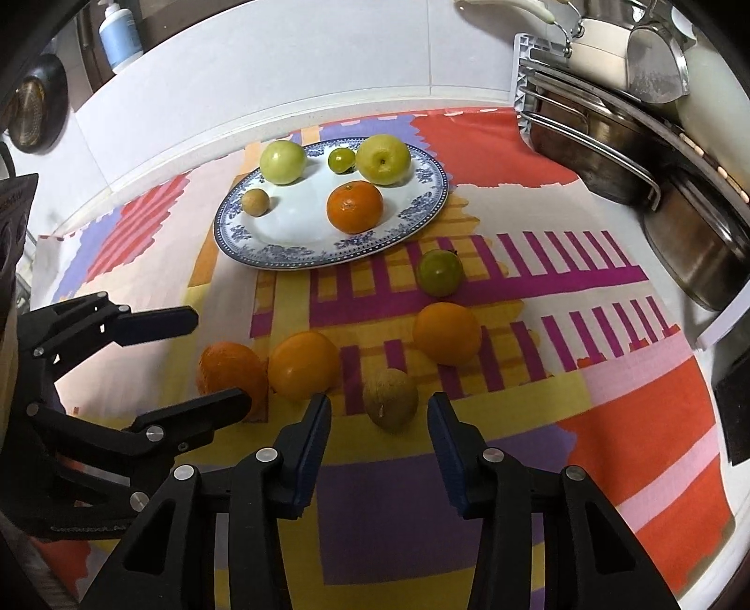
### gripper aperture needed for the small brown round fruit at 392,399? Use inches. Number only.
1.0

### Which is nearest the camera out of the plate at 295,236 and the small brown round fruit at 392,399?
small brown round fruit

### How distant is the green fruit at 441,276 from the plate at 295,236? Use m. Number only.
0.124

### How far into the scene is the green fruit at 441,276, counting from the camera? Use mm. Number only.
162

